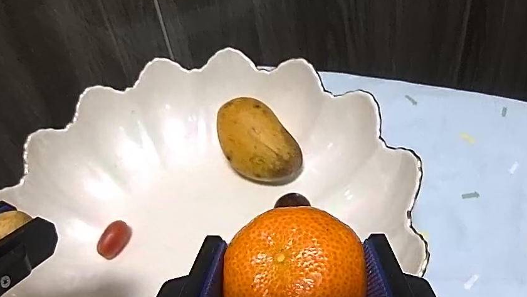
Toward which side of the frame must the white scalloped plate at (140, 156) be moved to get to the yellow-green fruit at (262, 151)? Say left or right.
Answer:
right
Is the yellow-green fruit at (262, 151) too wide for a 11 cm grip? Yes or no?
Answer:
no
